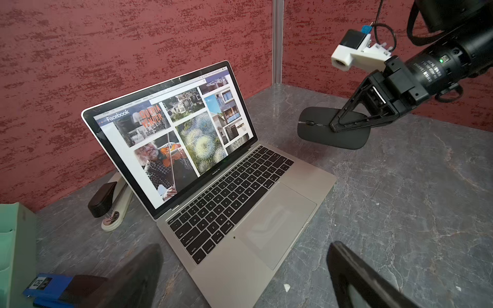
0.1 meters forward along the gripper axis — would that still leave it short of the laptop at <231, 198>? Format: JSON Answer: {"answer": true}
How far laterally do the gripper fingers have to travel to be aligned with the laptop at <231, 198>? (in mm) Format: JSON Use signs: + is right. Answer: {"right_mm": -26}
